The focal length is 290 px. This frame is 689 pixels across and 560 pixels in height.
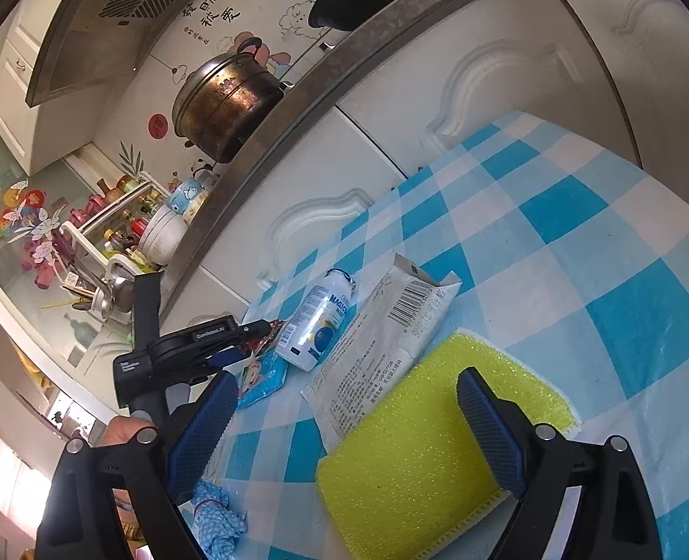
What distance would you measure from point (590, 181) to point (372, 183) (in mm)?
321

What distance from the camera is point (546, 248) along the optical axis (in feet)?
0.502

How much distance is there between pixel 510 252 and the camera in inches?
6.93

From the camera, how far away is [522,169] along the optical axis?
21.9 cm

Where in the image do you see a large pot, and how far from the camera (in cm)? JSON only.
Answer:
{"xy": [224, 106], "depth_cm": 50.5}

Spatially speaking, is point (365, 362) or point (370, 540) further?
point (365, 362)

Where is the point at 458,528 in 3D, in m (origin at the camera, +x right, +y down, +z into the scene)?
(0.044, 0.096, 0.076)

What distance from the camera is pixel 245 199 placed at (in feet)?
1.517

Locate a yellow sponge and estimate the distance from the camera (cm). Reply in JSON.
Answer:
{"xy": [434, 454], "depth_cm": 10.7}

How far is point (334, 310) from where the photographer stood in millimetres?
262

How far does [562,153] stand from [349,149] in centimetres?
29.1

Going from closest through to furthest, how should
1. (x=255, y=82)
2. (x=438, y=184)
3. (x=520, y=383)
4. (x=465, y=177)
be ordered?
(x=520, y=383) → (x=465, y=177) → (x=438, y=184) → (x=255, y=82)

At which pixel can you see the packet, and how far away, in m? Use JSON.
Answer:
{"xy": [387, 344], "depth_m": 0.180}

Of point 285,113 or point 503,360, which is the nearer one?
point 503,360

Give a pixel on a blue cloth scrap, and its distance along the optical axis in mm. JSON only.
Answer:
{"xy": [217, 516], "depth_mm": 160}

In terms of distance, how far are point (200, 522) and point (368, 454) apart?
174mm

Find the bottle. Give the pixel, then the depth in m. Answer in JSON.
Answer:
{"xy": [318, 328], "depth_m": 0.252}

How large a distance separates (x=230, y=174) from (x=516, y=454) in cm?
46.7

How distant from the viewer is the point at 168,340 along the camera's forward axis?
0.210 m

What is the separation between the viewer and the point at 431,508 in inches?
3.50

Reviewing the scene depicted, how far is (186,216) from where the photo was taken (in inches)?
26.71

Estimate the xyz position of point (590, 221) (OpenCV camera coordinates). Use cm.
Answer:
(15.4, -3.9, 13.3)
